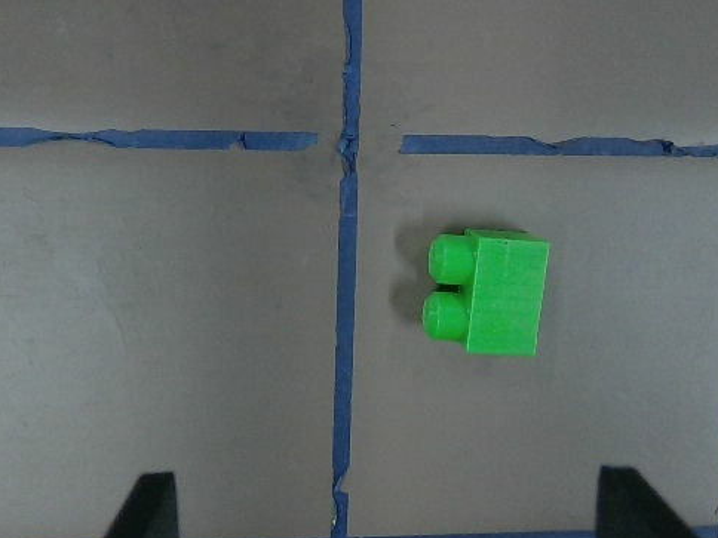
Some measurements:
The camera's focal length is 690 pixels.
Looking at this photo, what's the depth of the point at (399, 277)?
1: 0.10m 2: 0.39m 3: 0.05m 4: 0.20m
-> 2: 0.39m
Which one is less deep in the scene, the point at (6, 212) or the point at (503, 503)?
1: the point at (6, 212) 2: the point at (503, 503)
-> 1: the point at (6, 212)
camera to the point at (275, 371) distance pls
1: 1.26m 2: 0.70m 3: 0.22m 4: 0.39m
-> 4: 0.39m
